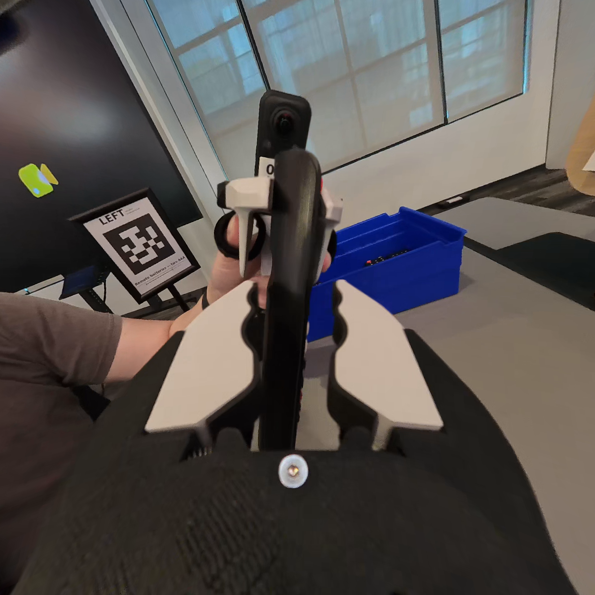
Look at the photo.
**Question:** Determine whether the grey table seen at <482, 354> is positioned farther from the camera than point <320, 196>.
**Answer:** yep

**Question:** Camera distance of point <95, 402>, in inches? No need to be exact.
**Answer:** 17 in from the camera.

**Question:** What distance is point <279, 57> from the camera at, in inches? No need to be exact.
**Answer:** Depth: 88 in.

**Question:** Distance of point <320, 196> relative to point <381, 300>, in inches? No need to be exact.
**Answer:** Close to 12 in.

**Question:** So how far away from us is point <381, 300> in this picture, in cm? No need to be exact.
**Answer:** That's 38 cm.

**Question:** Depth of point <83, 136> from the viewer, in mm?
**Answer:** Close to 1179 mm.

